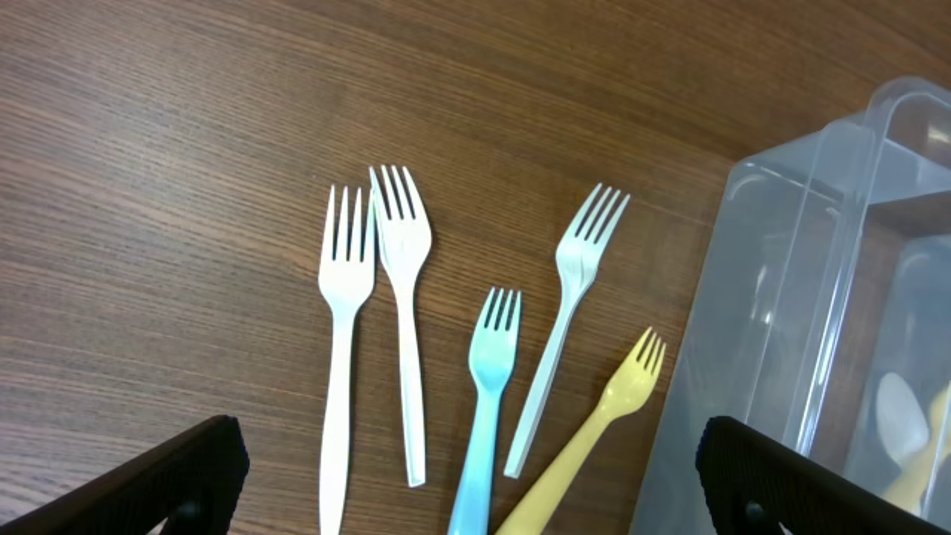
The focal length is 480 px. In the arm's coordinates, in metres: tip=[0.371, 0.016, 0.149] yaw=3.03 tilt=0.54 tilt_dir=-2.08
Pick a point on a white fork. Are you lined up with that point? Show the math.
White fork: pixel (348, 269)
Where the gripper would land: (405, 345)
Offset right in the picture: about -0.029 m
Offset up in the picture: about 0.039 m
Picture right, in the arm's axes = (cos(yaw), sin(yaw)) = (cos(3.03), sin(3.03)) = (-0.994, 0.111)
Picture up, in the arm's axes = (-sin(yaw), cos(yaw)) = (-0.111, -0.994)
Move = offset right * picture right + offset up * picture up = -0.029 * (-0.994, 0.111) + 0.039 * (-0.111, -0.994) = (0.024, -0.042) m
Goal = tip + move = (0.371, 0.016) + (0.024, -0.042) = (0.395, -0.026) m
Length of the move = sqrt(0.024^2 + (-0.042)^2) = 0.048 m
Lined up (within 0.02 m)? 0.048 >= 0.02, so no
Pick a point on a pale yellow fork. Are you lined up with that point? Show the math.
Pale yellow fork: pixel (632, 381)
Where the gripper would land: (405, 345)
Offset right in the picture: about 0.127 m
Offset up in the picture: about -0.022 m
Picture right, in the arm's axes = (cos(yaw), sin(yaw)) = (cos(3.03), sin(3.03)) = (-0.994, 0.111)
Picture up, in the arm's axes = (-sin(yaw), cos(yaw)) = (-0.111, -0.994)
Move = offset right * picture right + offset up * picture up = 0.127 * (-0.994, 0.111) + (-0.022) * (-0.111, -0.994) = (-0.124, 0.036) m
Goal = tip + move = (0.371, 0.016) + (-0.124, 0.036) = (0.247, 0.052) m
Length of the move = sqrt((-0.124)^2 + 0.036^2) = 0.129 m
Lined up (within 0.02 m)? 0.129 >= 0.02, so no
